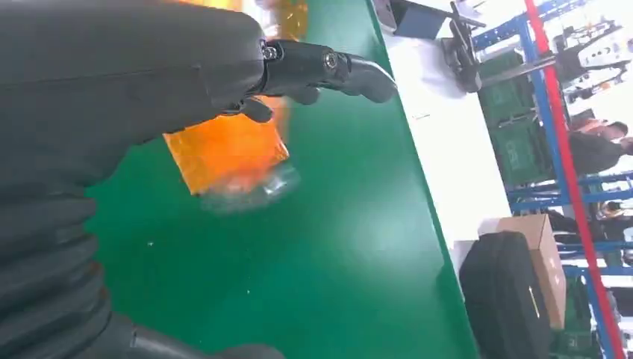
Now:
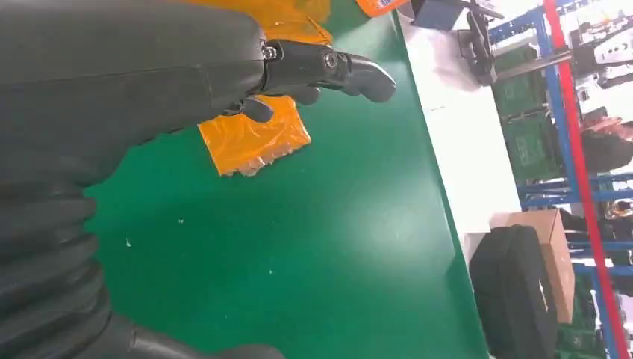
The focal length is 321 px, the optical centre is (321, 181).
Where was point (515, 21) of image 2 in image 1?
[500, 27]
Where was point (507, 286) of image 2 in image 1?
[498, 294]
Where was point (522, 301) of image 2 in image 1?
[512, 308]
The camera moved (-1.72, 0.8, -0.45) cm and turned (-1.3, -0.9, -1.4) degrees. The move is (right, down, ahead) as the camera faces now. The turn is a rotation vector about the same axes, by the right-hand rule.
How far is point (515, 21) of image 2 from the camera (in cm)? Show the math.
Match in image 1: (500, 27)
Lens distortion: small
Without the rotation = (500, 27) rotated by (1.3, 0.9, 1.4) degrees = (513, 21)
Parallax in x = 513 − 515 = -2 px, too small to triangulate
Estimated depth ≈ 185.5 cm
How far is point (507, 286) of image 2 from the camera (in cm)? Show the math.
Match in image 1: (498, 294)
Lens distortion: small
Without the rotation = (498, 294) rotated by (1.3, 0.9, 1.4) degrees = (500, 291)
Parallax in x = 500 − 507 = -7 px, too small to triangulate
Estimated depth ≈ 61.2 cm
